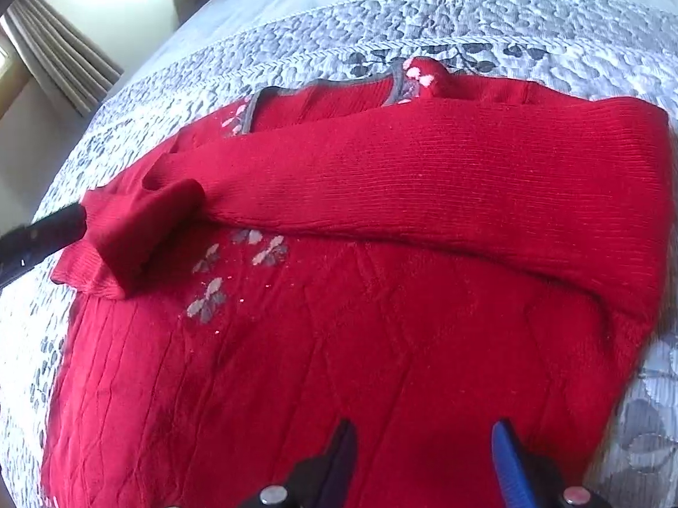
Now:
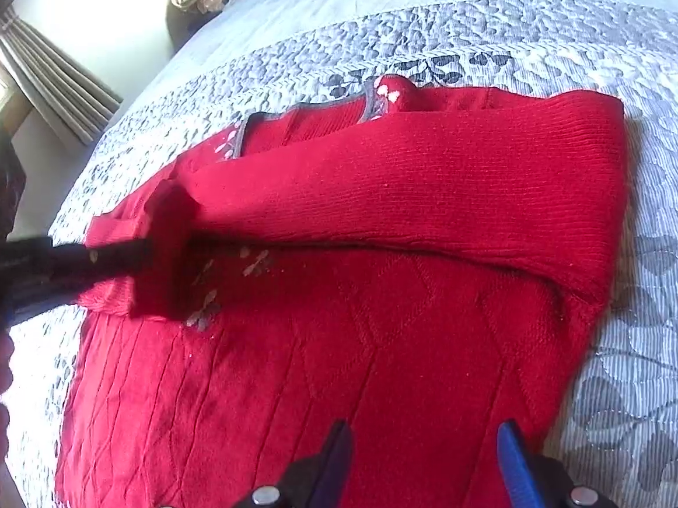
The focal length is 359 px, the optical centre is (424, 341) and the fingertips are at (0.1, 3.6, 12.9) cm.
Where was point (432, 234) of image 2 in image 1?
[474, 235]
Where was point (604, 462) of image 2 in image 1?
[644, 486]
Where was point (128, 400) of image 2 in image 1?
[120, 394]
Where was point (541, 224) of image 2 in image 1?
[588, 234]
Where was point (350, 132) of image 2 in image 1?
[376, 115]
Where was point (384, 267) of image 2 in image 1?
[418, 266]
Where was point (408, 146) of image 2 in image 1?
[443, 135]
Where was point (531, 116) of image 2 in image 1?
[576, 118]
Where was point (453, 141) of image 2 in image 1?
[492, 135]
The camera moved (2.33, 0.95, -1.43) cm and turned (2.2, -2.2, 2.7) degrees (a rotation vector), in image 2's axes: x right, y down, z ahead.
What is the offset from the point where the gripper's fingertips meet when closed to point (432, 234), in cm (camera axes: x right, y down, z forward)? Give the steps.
Match in image 1: (474, 235)
Lens distortion: small
Corrected for the turn = (474, 235) rotated by (-2.2, 2.2, -2.7) degrees = (483, 247)
Parallax in x = 483 - 432 = 51 px
Pixels from centre = 483 - 424 = 59 px
Depth = (focal length * move right - pixels from centre * move ahead) / parallax = (359 * 2.33 - 59 * (-1.43)) / 51 = (836.47 - (-84.37)) / 51 = 920.84 / 51 = 18.1 cm
Right of the camera = (x - centre x) * depth / focal length = (432 - 424) * 18.1 / 359 = 0.4 cm
Down from the camera = (y - centre y) * depth / focal length = (234 - 341) * 18.1 / 359 = -5.4 cm
From the fingertips = (right, down, depth) - fingertips = (0.4, -5.4, 18.1) - (0.1, 3.6, 12.9) = (0.3, -9.0, 5.2) cm
Between the fingers? no
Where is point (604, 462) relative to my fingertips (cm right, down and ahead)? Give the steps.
Match in image 1: (644, 486)
Lens distortion: too large to triangulate
Depth by eye: about 12.4 cm
Right of the camera: about 7.2 cm
Down from the camera: about 4.8 cm
From the fingertips = (right, down, depth) - fingertips = (7.2, 4.8, 12.4) - (0.1, 3.6, 12.9) = (7.1, 1.2, -0.5) cm
Between the fingers? no
